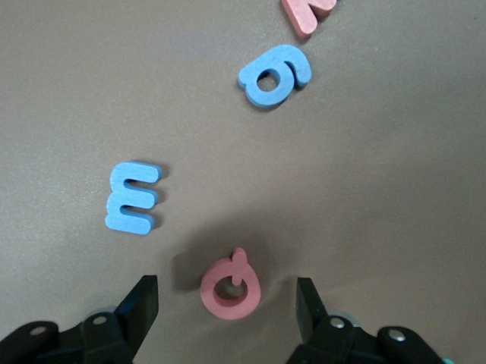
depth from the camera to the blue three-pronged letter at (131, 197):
149 millimetres
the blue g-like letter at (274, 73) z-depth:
144 millimetres
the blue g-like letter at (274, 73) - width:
23 millimetres
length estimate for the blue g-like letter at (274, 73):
33 millimetres
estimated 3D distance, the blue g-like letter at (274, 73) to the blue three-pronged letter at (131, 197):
95 millimetres
